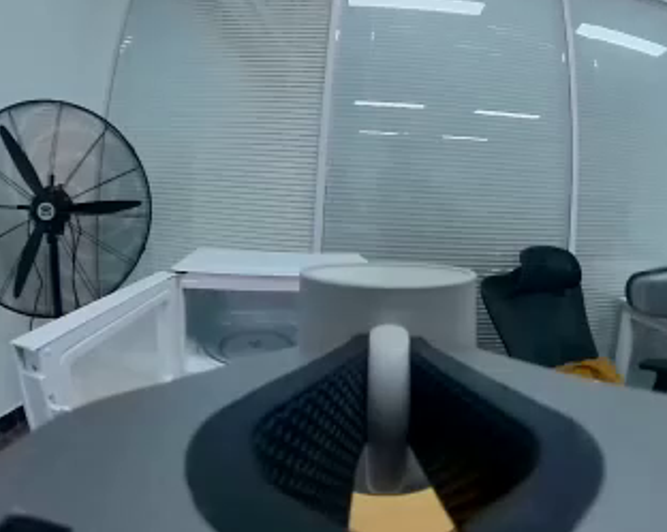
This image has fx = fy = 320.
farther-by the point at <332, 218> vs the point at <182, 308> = 63.6 cm.
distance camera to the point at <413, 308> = 12.3 cm.
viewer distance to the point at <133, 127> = 129.5 cm.
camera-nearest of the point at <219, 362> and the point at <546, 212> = The point at <219, 362>.
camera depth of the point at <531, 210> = 118.3 cm.
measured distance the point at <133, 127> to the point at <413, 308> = 163.5 cm.
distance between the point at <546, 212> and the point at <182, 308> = 134.0 cm.
